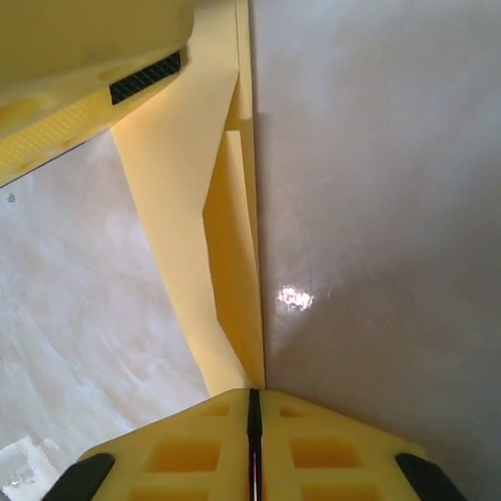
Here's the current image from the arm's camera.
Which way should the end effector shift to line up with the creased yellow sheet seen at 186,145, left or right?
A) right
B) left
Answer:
B
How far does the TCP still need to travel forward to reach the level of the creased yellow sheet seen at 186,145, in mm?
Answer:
18 millimeters
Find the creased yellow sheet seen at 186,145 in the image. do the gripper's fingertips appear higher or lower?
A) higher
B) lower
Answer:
B
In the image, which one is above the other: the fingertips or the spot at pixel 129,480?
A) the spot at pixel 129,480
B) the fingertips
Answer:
B
